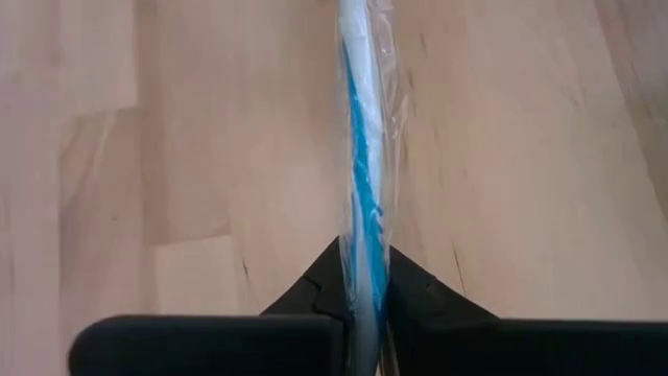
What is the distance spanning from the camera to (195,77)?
0.19m

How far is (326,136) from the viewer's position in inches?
6.86

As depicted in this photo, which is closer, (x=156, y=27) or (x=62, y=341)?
(x=62, y=341)

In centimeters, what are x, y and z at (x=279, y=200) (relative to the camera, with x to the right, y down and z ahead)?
(-2.6, 0.4, 17.0)

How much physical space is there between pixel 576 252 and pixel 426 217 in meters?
0.07

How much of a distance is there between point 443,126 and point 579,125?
0.219 ft

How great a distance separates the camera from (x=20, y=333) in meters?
0.17

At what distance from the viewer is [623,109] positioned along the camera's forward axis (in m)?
0.17

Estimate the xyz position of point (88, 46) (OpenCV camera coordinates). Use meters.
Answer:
(-0.140, -0.083, 0.194)

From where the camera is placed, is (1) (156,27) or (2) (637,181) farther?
(1) (156,27)

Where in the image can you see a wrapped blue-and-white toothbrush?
(362,188)

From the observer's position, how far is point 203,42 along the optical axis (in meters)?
0.19

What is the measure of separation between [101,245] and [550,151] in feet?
0.75

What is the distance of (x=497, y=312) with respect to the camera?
6.05 inches

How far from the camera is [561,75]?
0.562 feet

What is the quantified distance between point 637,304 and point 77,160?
283 millimetres

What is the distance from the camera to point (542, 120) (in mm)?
168
